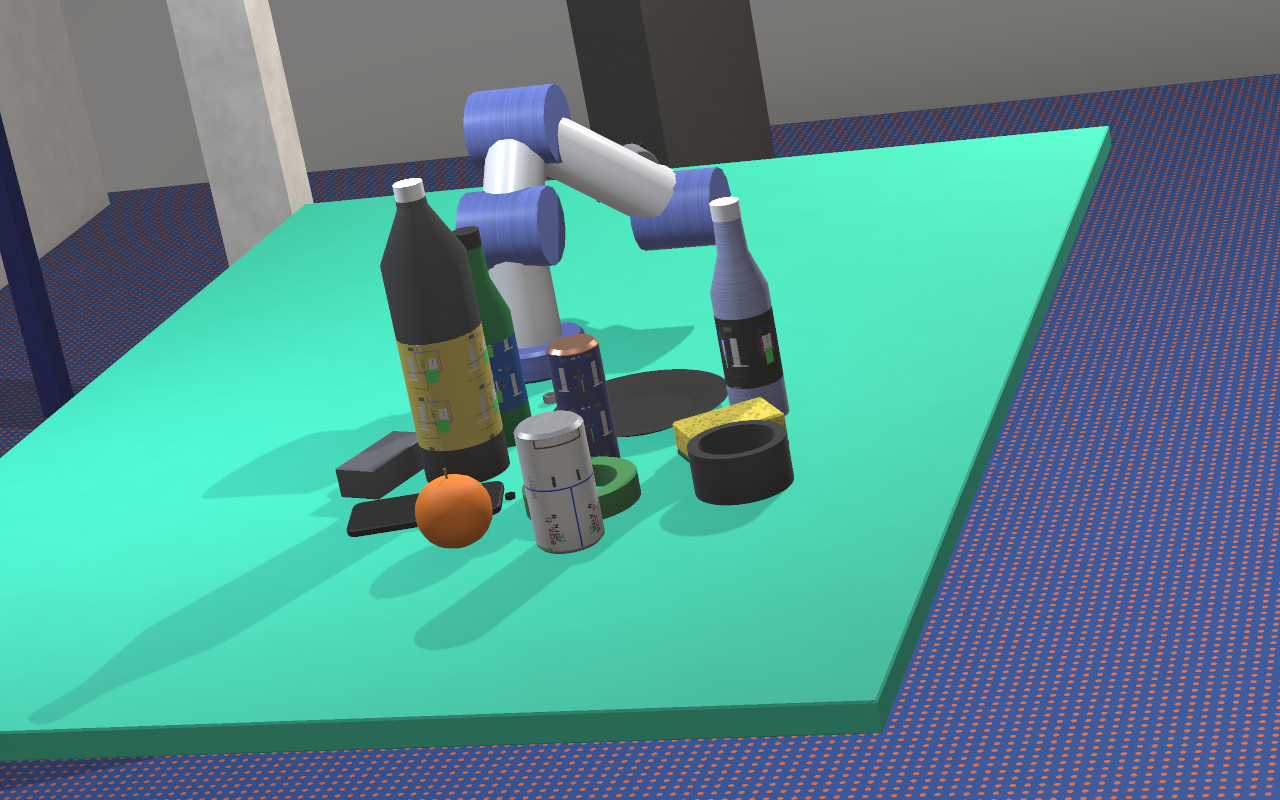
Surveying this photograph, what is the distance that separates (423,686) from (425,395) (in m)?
0.482

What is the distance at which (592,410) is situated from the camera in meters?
2.793

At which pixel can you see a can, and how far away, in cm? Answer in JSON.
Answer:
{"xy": [584, 389], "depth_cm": 278.4}

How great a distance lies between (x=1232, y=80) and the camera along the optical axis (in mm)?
7080

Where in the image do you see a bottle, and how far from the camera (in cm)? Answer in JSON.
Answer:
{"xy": [441, 342], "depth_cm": 279.8}

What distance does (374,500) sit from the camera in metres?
2.833

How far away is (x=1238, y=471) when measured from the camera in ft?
15.597

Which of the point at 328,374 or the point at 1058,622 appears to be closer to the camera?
the point at 328,374

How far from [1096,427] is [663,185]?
205.8cm

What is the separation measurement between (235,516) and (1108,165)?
4.043 m

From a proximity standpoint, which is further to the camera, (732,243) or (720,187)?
(720,187)

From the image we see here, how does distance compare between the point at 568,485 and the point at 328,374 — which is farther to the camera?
the point at 328,374

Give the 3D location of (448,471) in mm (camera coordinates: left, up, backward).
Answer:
(194, -73, -2847)

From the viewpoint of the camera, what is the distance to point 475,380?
2824 millimetres

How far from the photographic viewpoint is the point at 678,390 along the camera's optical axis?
298.8 centimetres

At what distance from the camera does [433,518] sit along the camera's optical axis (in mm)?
2661

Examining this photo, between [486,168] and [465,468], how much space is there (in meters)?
0.428

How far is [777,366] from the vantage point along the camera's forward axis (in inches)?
112.57

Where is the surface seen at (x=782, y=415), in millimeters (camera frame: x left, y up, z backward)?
(-141, -15, -2785)
